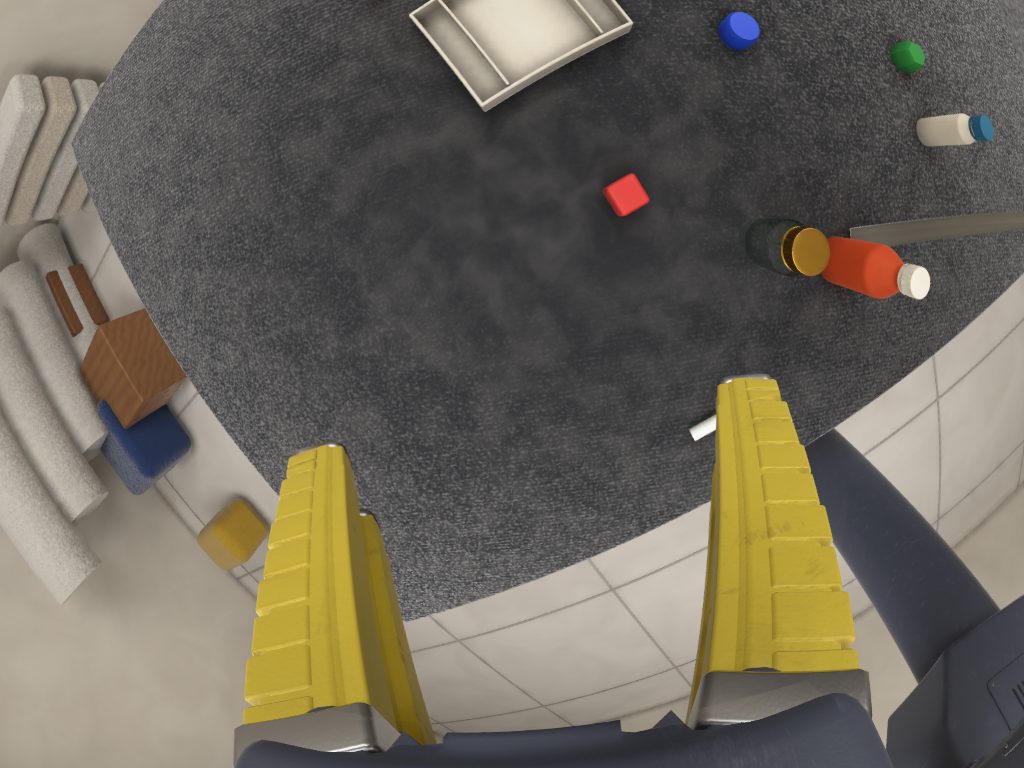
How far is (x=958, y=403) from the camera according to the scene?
117.5 centimetres

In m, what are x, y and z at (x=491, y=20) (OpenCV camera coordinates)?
(-0.021, -0.375, 0.342)

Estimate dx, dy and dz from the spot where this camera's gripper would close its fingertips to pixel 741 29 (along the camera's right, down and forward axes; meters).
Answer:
(0.226, -0.389, 0.154)

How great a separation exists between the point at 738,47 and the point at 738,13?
0.040m

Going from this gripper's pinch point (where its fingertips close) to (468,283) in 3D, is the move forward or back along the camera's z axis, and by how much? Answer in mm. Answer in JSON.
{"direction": "forward", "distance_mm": 312}

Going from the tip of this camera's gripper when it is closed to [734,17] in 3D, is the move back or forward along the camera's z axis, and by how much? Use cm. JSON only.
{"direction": "forward", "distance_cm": 14.9}

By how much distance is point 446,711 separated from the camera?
7.131 feet

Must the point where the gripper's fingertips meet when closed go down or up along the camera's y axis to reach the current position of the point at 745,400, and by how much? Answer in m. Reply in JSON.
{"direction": "up", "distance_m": 0.023}

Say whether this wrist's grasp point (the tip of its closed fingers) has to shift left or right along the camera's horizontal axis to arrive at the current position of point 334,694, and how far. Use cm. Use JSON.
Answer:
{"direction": "left", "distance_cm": 3.6}

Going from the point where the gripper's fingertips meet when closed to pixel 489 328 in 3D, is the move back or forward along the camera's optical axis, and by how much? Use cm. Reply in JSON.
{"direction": "forward", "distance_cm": 32.9}

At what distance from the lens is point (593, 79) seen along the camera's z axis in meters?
0.363

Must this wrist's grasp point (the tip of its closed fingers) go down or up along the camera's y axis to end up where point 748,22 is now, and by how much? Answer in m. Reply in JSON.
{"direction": "up", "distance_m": 0.400}

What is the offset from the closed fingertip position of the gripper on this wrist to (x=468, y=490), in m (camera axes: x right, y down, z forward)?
(-0.064, 0.111, 0.412)

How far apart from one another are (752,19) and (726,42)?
0.042m

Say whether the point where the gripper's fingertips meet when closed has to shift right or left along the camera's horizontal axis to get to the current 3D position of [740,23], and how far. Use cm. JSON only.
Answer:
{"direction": "right", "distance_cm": 22.6}

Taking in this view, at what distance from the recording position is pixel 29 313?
0.957m

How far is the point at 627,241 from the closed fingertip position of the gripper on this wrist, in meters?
0.349

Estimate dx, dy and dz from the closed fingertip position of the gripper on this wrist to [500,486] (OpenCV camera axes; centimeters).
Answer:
(-2.3, 10.3, 40.5)

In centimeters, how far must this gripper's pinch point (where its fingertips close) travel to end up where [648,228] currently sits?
35.8

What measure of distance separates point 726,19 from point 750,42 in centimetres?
3.4
